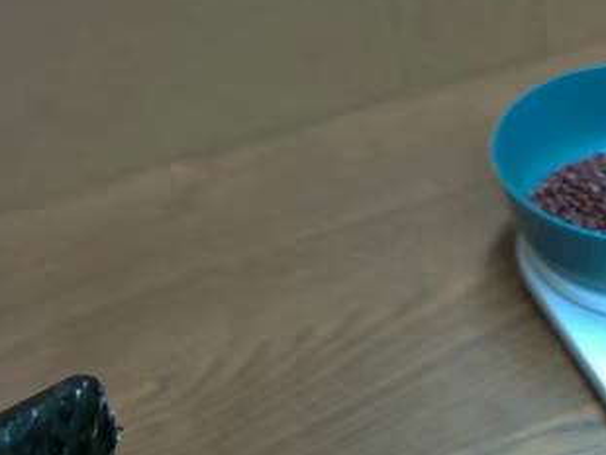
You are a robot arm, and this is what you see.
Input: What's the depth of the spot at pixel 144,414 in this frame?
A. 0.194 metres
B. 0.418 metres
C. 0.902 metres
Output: B
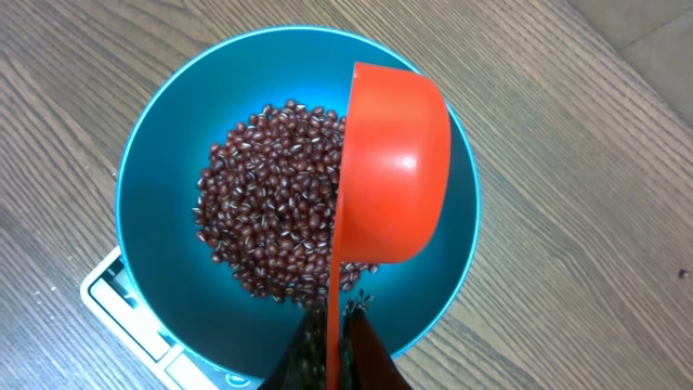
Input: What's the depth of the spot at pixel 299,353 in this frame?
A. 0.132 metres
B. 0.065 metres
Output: B
